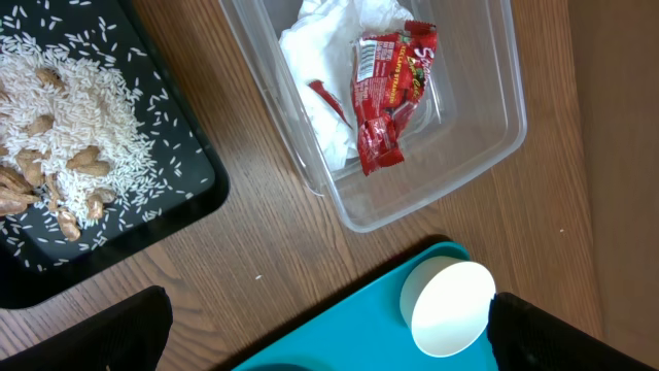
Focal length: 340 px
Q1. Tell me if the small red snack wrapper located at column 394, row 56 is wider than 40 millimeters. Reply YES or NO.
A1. YES

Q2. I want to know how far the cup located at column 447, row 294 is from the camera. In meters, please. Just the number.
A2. 0.379

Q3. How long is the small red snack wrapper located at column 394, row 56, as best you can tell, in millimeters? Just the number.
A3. 112

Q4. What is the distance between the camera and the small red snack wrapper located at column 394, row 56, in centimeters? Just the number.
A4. 26.7

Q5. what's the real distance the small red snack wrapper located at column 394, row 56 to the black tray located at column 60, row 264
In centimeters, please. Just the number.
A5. 32.3

